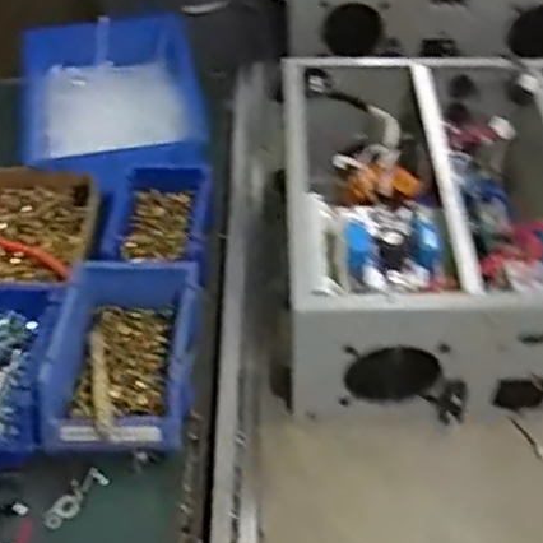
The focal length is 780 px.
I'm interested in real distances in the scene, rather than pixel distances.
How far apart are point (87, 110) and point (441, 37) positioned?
0.507 m

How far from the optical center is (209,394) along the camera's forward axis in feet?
2.655

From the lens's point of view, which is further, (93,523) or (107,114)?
(107,114)

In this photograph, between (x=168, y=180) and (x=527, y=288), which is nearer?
(x=527, y=288)

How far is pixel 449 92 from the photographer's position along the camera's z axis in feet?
2.987

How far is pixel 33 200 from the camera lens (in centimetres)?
89.6

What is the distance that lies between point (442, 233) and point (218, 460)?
30.2 centimetres

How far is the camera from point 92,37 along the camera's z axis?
1.074m

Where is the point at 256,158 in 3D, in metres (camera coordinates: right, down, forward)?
(-0.020, -0.159, 1.097)

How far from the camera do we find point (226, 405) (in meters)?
0.799

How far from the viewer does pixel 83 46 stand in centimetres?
107.5

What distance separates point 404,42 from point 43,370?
694 millimetres

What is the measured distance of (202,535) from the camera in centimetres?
71.9

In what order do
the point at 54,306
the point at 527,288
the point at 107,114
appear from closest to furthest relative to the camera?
the point at 527,288
the point at 54,306
the point at 107,114

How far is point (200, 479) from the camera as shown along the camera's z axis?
0.750 meters

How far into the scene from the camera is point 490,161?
0.980 metres

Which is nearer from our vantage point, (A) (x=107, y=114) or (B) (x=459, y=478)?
(B) (x=459, y=478)

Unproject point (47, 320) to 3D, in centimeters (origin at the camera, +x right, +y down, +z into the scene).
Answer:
(-21.1, 4.6, 76.5)

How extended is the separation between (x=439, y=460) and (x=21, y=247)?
0.489 metres

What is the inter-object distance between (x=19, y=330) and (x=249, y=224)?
0.295 meters

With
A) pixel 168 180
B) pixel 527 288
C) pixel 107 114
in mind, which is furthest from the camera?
pixel 107 114

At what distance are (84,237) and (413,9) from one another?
55.7cm

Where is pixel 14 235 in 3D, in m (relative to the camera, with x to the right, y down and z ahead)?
(-0.277, -0.040, 0.868)
